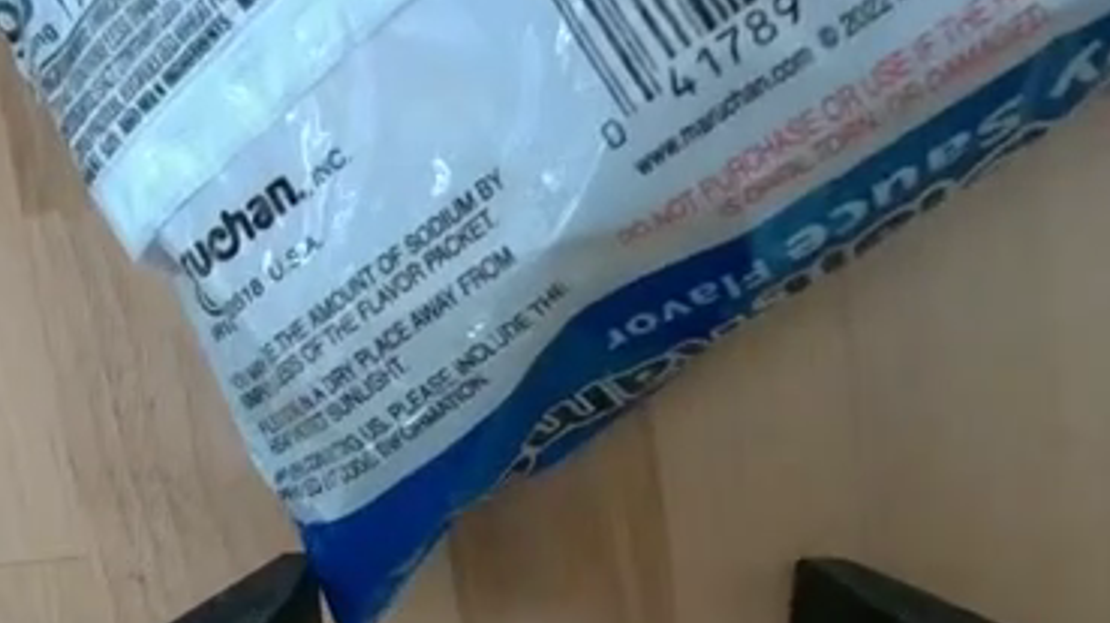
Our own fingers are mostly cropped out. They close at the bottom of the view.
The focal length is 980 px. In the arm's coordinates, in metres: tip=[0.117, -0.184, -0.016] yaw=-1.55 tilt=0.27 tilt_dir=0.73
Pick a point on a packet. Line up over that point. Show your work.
Packet: at (494, 127)
Spot straight below the gripper: (560, 607)
Offset right in the picture ≈ -0.001 m
Offset up in the picture ≈ 0.046 m
Picture right, in the arm's axes = (cos(yaw), sin(yaw)) = (cos(-1.55), sin(-1.55)) = (0.021, -1.000)
Picture up, in the arm's axes = (-sin(yaw), cos(yaw)) = (1.000, 0.021)
Move = offset right * picture right + offset up * picture up = -0.001 * (0.021, -1.000) + 0.046 * (1.000, 0.021) = (0.046, 0.002) m
Goal = tip + move = (0.117, -0.184) + (0.046, 0.002) = (0.163, -0.182) m
Length of the move = sqrt(0.046^2 + 0.002^2) = 0.046 m
Already lined up (within 0.02 m)? 0.046 >= 0.02, so no
